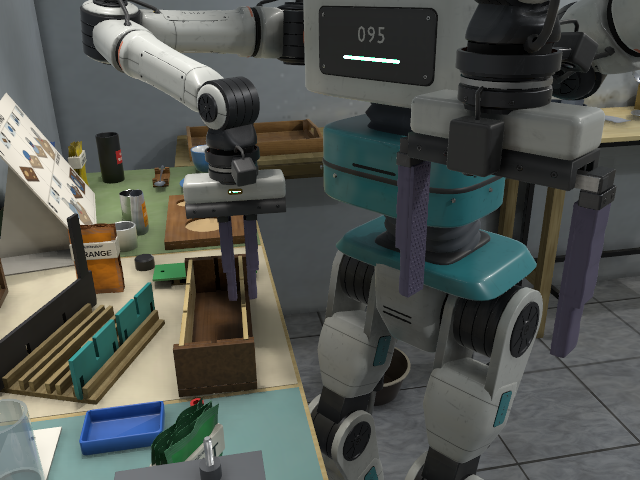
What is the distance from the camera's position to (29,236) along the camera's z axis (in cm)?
117.3

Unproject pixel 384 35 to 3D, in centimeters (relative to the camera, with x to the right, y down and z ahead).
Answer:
(8.6, -27.3, 80.8)

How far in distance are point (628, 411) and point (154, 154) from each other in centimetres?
182.4

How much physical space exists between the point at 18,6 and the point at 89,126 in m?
0.455

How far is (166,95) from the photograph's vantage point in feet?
6.931

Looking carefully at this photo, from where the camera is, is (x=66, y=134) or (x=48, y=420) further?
(x=66, y=134)

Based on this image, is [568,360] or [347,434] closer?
[347,434]

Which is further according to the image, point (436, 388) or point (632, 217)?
point (632, 217)

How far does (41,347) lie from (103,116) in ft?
4.693

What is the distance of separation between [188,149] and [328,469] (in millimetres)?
1098

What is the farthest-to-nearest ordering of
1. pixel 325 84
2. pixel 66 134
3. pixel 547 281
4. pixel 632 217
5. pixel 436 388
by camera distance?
pixel 632 217
pixel 547 281
pixel 66 134
pixel 436 388
pixel 325 84

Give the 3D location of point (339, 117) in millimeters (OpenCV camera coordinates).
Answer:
(73, -458, 2261)

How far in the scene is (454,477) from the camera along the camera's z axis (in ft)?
3.398

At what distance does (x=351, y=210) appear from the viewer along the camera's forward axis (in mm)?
2417

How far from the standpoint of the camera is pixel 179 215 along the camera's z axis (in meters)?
1.328

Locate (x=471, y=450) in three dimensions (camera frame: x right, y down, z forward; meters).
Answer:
(0.254, 0.353, 1.016)

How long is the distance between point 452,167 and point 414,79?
407mm

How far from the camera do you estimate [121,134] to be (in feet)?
7.001

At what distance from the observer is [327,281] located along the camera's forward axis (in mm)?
2520

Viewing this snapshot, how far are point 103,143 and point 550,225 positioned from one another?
4.985 ft

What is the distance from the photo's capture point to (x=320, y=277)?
8.224 ft

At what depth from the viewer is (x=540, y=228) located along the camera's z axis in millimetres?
2622

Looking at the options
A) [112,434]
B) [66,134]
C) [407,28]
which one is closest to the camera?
[112,434]
